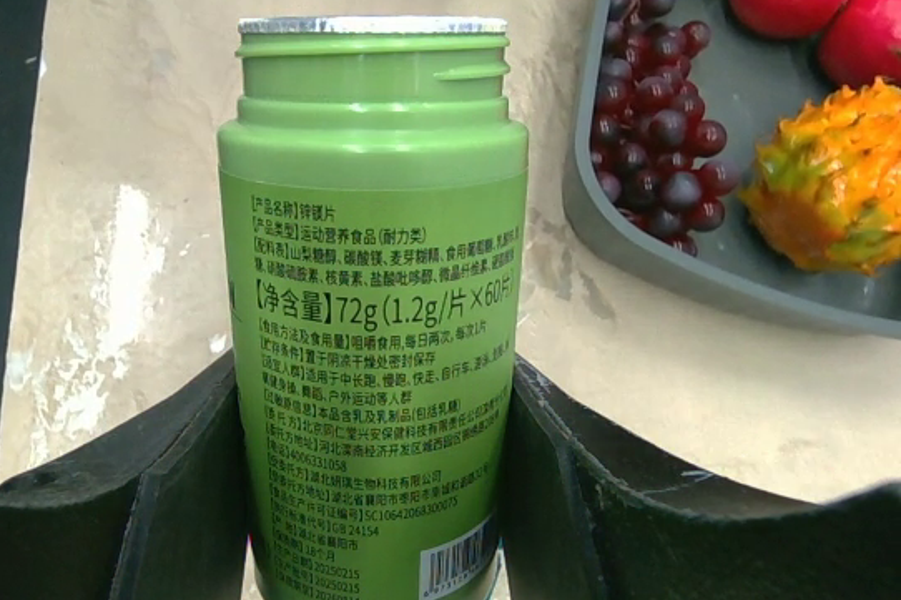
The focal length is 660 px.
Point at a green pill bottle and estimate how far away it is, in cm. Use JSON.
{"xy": [378, 321], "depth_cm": 9.2}
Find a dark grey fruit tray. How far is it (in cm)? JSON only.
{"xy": [630, 233], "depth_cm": 33.6}
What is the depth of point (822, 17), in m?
0.426
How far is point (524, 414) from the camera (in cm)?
10.9
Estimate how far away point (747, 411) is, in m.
0.382
